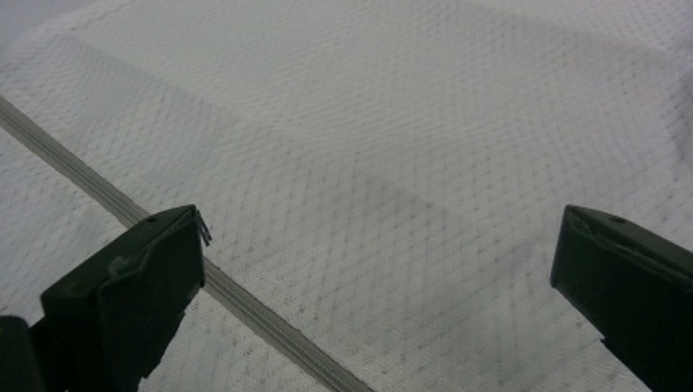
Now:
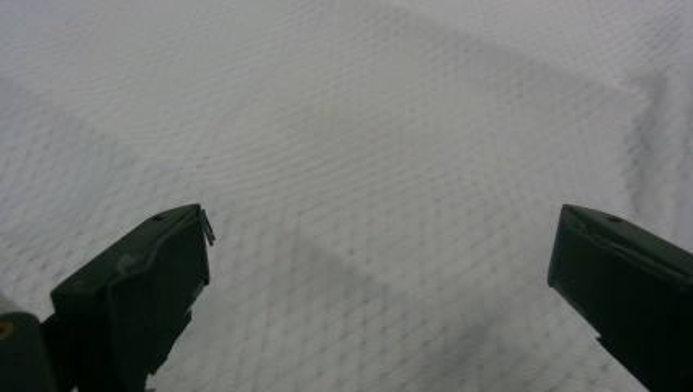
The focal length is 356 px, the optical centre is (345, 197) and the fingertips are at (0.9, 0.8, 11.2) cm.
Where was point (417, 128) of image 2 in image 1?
[467, 96]
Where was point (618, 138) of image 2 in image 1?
[664, 96]
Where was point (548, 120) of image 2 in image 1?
[593, 84]
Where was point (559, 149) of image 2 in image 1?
[604, 108]
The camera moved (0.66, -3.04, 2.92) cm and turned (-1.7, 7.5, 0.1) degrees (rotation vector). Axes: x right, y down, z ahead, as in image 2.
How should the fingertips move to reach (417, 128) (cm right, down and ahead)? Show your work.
Same point in image 1: (467, 96)
Lens distortion: small
With the camera's turn undone = (467, 96) rotated by (1.7, -7.5, -0.1) degrees = (418, 88)
Parallax in y = 88 - 128 = -40 px
Pixels from centre = 88 - 197 = -109 px
Depth = (focal length × move down - pixels from centre × move ahead) / parallax = (356 × (-3.04) - (-109) × 2.92) / (-40) = (-1082.24 - (-318.28)) / (-40) = -763.96 / (-40) = 19.1 cm
Right of the camera = (x - centre x) × depth / focal length = (417 - 345) × 19.1 / 356 = 3.9 cm
Down from the camera = (y - centre y) × depth / focal length = (128 - 197) × 19.1 / 356 = -3.7 cm
From the fingertips = (right, down, depth) - fingertips = (3.9, -3.7, 19.1) - (0.9, 0.8, 11.2) = (3.0, -4.5, 7.9) cm
Is that point where the fingertips would close? no
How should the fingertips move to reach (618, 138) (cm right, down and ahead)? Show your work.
Same point in image 1: (664, 96)
Lens distortion: small
With the camera's turn undone = (664, 96) rotated by (1.7, -7.5, -0.1) degrees = (590, 95)
Parallax in y = 95 - 138 = -43 px
Pixels from centre = 95 - 197 = -102 px
Depth = (focal length × move down - pixels from centre × move ahead) / parallax = (356 × (-3.04) - (-102) × 2.92) / (-43) = (-1082.24 - (-297.84)) / (-43) = -784.4 / (-43) = 18.2 cm
Right of the camera ≈ 14.2 cm
Down from the camera ≈ -3.1 cm
From the fingertips = (right, down, depth) - fingertips = (14.2, -3.1, 18.2) - (0.9, 0.8, 11.2) = (13.3, -3.9, 7.0) cm
Is that point where the fingertips would close? no
